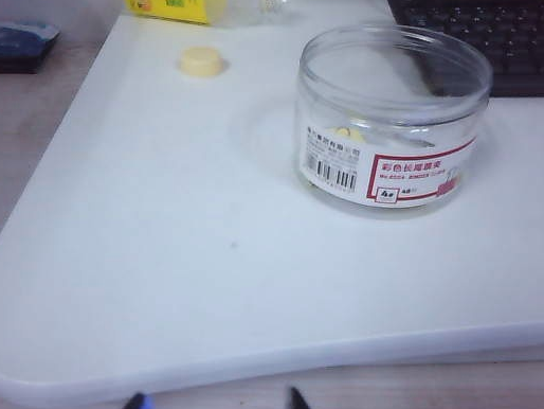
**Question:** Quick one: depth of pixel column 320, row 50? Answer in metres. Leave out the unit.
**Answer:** 0.266

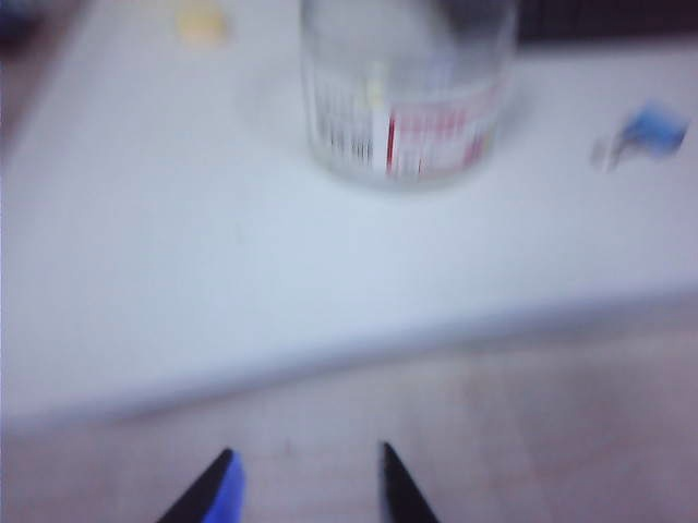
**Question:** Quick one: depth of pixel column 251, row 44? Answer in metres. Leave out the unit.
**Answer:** 0.337

